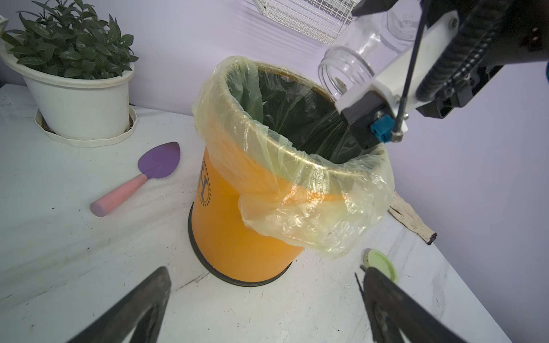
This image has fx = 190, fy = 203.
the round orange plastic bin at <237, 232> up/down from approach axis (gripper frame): down by 9.0 cm
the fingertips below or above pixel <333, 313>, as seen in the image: above
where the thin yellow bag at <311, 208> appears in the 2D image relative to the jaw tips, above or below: above
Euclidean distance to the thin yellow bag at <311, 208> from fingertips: 7.2 cm
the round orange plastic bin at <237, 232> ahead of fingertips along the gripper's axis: 12.2 cm
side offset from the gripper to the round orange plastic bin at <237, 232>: left by 4.2 cm
